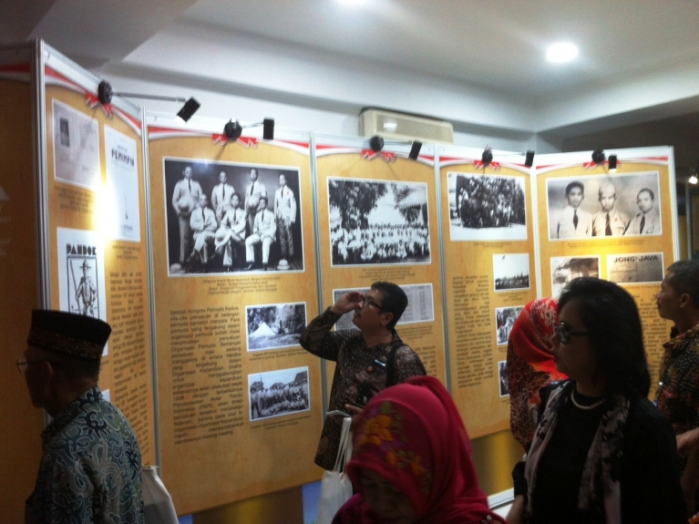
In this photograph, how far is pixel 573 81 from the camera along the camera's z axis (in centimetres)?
546

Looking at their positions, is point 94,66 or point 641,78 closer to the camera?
point 94,66

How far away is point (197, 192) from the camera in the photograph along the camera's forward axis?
10.8 ft

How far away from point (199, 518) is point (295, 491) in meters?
0.64

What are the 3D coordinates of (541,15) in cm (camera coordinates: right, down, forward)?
(134, -173, 393)

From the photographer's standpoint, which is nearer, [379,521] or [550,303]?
[379,521]

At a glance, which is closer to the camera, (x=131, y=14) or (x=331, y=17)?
(x=131, y=14)

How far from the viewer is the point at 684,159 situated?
7734 millimetres

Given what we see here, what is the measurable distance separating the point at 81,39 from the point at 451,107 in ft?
10.8

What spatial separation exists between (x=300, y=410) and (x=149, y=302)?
1196mm

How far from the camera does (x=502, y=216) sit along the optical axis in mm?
4747

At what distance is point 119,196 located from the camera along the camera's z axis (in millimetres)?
2731

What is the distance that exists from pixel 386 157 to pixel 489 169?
42.6 inches

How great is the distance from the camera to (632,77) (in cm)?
526

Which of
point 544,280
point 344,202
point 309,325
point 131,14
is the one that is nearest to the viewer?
point 131,14

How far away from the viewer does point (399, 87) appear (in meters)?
4.84

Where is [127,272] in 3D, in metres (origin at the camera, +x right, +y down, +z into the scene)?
(-1.09, 0.05, 2.76)

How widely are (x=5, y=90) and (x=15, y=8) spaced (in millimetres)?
970

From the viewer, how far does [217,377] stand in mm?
3302

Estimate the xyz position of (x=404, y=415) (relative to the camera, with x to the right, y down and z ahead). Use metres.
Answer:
(0.12, 0.35, 1.28)

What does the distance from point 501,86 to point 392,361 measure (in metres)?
3.63

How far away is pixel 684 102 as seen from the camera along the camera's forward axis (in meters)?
5.08

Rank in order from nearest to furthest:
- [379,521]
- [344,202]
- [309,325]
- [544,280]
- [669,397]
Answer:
[379,521]
[669,397]
[309,325]
[344,202]
[544,280]
